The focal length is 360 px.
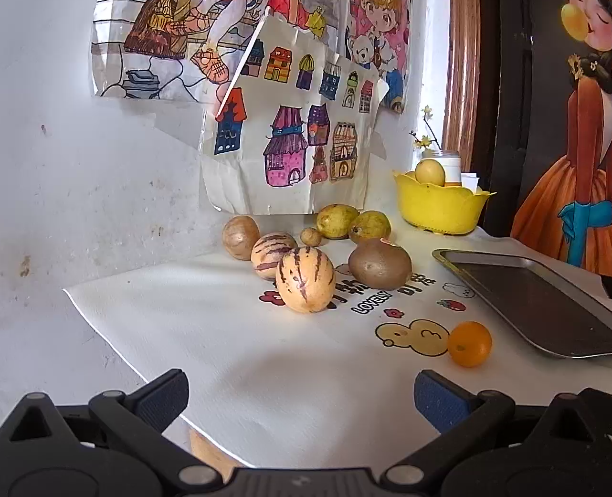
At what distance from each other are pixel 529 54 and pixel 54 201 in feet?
3.788

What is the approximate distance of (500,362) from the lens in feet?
0.780

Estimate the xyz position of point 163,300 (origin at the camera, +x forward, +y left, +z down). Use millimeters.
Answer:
(280, 120, 42)

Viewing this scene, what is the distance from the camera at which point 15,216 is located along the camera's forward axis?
22.8 cm

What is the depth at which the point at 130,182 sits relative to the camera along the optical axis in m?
0.314

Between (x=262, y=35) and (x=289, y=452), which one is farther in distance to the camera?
(x=262, y=35)

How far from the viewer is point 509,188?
0.896 meters

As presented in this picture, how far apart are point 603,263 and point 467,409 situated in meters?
1.258

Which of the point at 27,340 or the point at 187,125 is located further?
the point at 187,125

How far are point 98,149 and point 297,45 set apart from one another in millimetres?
287

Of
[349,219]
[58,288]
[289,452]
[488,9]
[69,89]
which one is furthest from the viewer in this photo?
[488,9]

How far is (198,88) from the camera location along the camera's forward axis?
343mm

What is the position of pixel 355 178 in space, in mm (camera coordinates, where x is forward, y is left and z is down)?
(620, -88, -125)

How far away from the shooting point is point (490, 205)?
3.020 ft

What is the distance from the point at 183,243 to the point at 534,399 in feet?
1.216

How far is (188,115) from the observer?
0.346 m

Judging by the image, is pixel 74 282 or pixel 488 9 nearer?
pixel 74 282

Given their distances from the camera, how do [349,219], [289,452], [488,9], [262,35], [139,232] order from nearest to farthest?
[289,452] → [139,232] → [262,35] → [349,219] → [488,9]

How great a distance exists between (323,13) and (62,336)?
538 millimetres

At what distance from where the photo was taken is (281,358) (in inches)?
8.83

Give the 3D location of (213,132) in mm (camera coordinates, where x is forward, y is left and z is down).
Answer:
(375, 103, -132)

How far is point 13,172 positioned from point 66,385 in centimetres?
22.1

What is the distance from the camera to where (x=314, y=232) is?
48.0 cm
